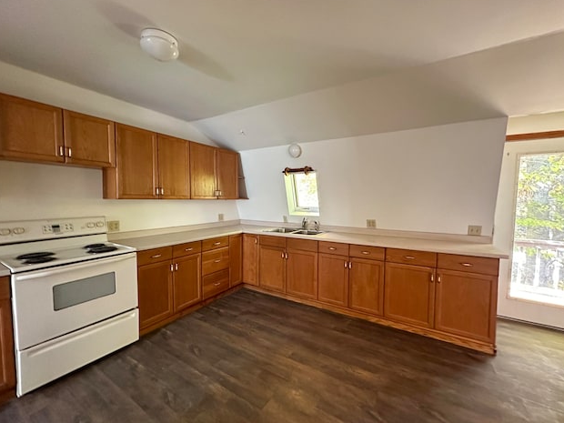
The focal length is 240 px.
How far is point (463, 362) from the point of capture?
209 cm

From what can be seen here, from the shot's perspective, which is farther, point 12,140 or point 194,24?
point 12,140

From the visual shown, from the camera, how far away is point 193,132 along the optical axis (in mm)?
3721

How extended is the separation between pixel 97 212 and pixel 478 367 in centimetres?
394

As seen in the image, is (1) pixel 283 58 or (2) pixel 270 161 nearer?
(1) pixel 283 58

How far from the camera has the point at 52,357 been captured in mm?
1861

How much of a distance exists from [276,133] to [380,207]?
1.73 meters

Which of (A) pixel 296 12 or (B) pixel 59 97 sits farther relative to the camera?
(B) pixel 59 97

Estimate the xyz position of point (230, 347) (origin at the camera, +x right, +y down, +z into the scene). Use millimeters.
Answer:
(-488, 1302, 2330)

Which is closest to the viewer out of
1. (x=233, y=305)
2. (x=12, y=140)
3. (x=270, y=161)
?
(x=12, y=140)

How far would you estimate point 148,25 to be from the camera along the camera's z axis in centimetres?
158

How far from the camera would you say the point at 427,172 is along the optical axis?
2.79 metres

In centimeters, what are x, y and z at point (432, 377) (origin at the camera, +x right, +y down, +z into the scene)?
(120, 133, 192)

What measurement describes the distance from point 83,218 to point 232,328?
190 cm

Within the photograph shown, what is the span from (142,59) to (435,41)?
2202mm

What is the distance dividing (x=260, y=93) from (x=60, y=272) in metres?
2.35

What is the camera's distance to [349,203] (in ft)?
11.2

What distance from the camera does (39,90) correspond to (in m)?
2.28

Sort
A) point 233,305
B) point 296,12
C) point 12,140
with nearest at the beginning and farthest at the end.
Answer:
point 296,12, point 12,140, point 233,305

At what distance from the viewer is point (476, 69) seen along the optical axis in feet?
6.24

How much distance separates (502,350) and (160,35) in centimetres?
388

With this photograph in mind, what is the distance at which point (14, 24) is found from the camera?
160 centimetres

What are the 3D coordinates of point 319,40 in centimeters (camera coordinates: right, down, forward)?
(26, -118, 169)
